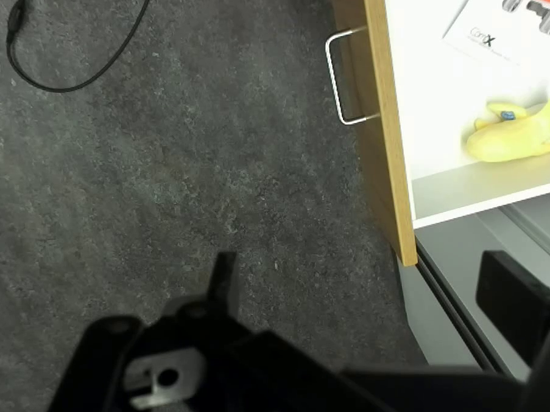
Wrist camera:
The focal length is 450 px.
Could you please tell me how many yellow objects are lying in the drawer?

One

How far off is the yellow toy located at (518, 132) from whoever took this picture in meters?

0.57 m

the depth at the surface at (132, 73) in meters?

1.28 m

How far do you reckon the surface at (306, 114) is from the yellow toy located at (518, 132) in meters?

0.86 m

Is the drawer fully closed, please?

No, the drawer is open.

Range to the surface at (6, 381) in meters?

1.85 m

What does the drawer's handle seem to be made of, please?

Metal

